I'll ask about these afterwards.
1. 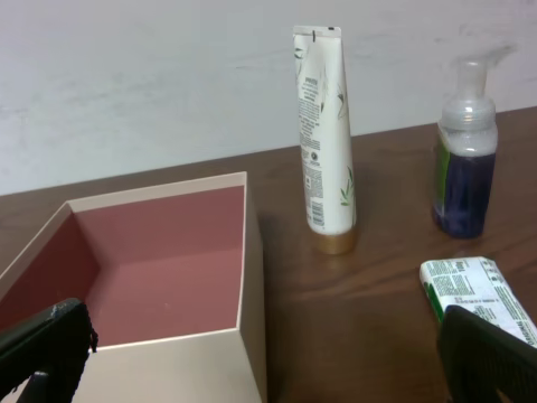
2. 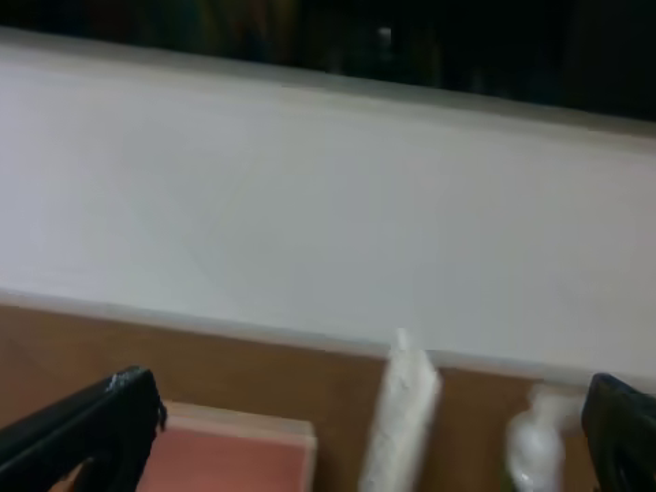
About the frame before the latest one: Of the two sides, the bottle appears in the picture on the right.
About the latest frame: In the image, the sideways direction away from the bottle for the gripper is left.
